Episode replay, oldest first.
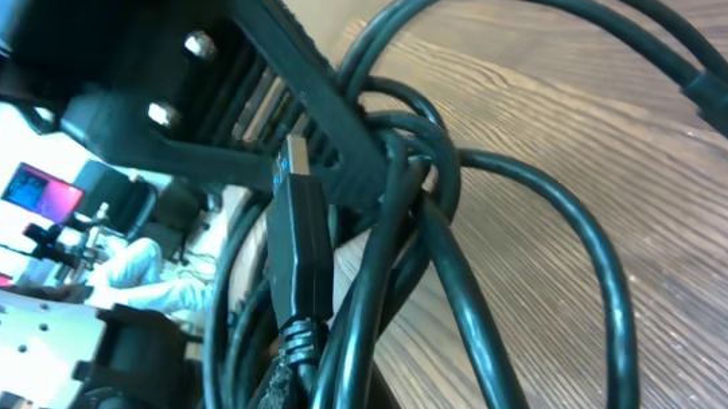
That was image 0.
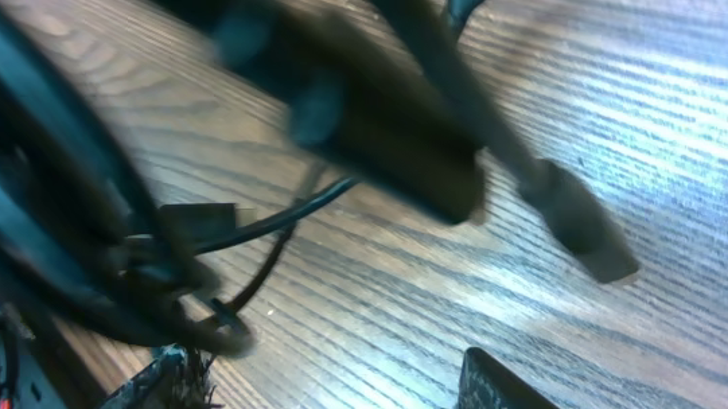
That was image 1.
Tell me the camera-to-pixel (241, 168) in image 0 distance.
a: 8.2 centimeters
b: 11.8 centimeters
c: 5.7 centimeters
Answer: b
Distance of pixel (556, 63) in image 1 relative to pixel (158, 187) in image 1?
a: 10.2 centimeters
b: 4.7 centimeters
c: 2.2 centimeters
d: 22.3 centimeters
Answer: d
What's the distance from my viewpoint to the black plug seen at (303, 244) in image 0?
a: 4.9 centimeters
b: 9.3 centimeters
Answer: b
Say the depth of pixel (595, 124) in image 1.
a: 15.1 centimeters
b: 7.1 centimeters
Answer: a
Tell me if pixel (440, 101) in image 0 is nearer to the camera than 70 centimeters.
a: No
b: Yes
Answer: b
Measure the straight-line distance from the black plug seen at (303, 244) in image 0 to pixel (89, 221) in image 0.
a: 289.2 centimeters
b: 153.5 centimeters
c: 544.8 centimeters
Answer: a
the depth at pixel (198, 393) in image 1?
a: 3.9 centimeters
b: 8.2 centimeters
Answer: b
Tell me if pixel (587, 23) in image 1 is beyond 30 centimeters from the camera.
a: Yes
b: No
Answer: b
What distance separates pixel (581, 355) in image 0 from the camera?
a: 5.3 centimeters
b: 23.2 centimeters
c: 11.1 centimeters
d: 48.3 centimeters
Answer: b
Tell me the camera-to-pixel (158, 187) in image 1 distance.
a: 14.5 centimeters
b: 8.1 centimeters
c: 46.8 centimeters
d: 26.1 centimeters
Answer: d
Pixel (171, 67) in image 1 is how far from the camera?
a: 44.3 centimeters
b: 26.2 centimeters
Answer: b
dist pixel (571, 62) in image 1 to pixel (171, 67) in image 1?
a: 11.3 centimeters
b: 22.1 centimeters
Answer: b
